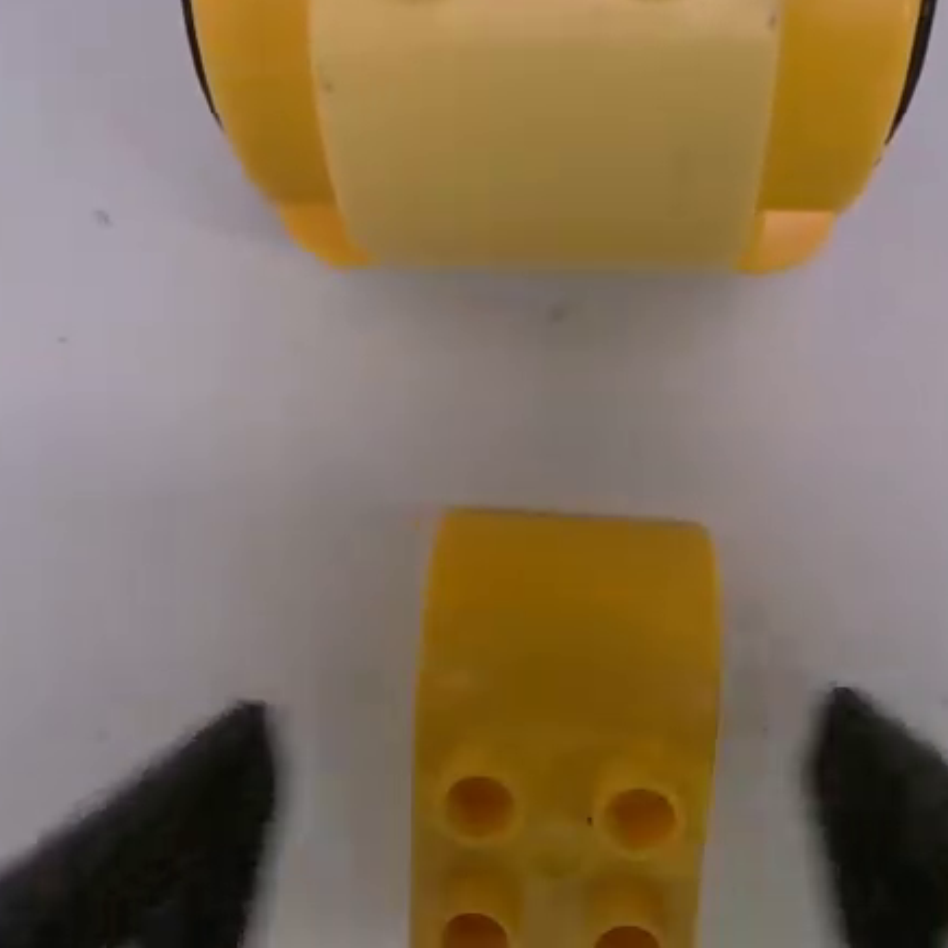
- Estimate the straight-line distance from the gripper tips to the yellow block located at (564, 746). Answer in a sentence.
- Right now, the yellow block located at (564, 746) is 1.2 centimetres from the gripper tips.
